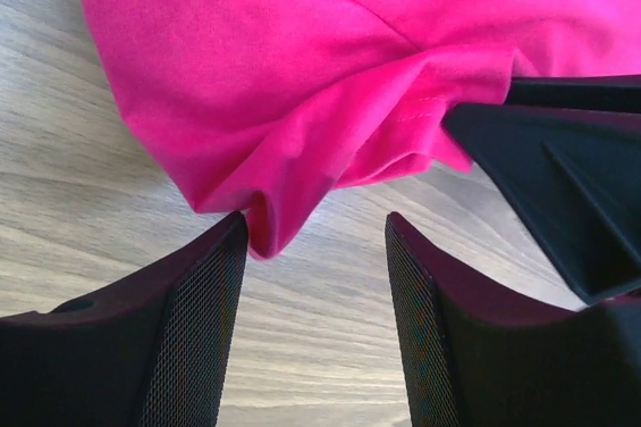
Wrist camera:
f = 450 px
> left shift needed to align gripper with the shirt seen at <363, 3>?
No.
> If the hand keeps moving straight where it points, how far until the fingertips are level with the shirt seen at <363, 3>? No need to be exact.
About 6cm along the axis.
